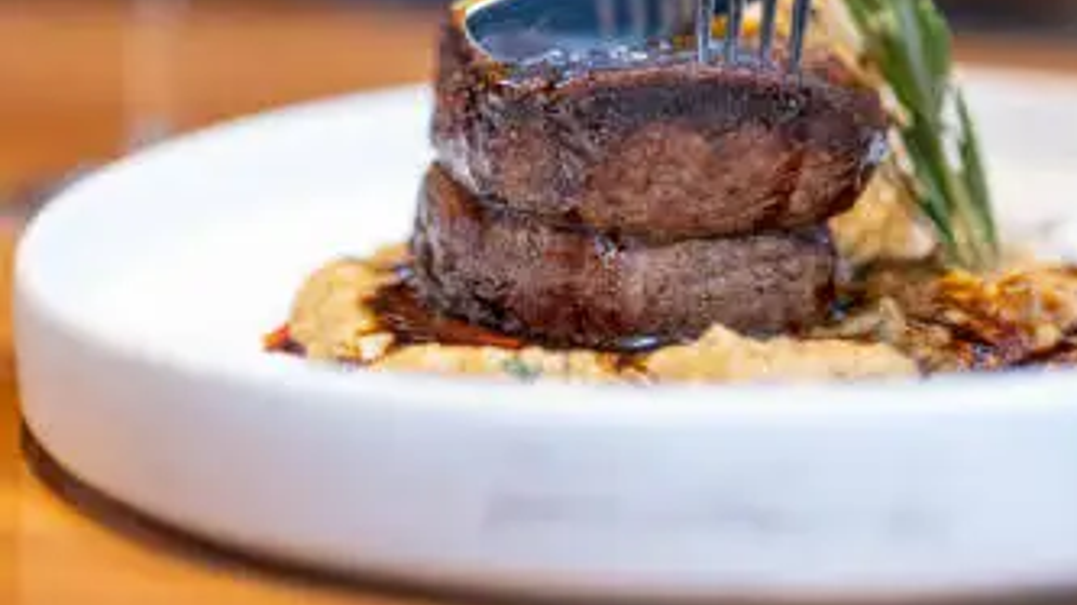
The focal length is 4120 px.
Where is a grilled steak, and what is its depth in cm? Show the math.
Pixel: (654, 137)
Opposite edges: (435, 121), (878, 156)
Apparent size = sqrt((878 - 435)**2 + (156 - 121)**2) = 444 px
Actual size ~ 7.3 cm
Depth = focal length * actual size / apparent size = 4120 * 7.3 / 444 = 67.7 cm
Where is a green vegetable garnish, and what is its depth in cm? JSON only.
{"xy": [923, 108], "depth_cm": 74.4}
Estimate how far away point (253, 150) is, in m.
0.757
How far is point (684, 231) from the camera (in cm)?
67.5
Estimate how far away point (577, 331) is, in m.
0.681
